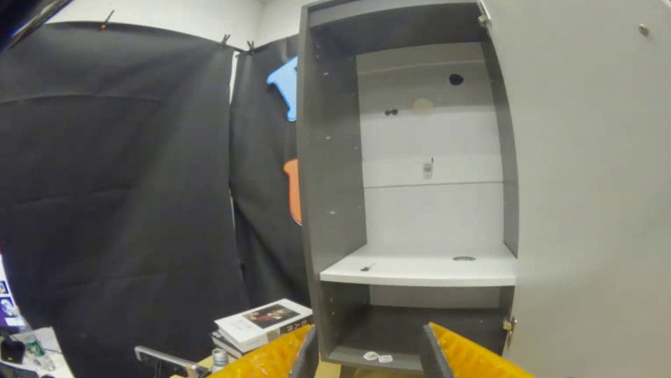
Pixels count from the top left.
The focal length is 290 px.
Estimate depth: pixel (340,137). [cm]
62.0
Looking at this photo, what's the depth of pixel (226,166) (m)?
1.177
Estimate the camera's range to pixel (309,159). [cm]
50.0
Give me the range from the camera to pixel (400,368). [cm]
40.6
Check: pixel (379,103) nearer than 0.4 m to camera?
no
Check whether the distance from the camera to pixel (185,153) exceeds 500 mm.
yes
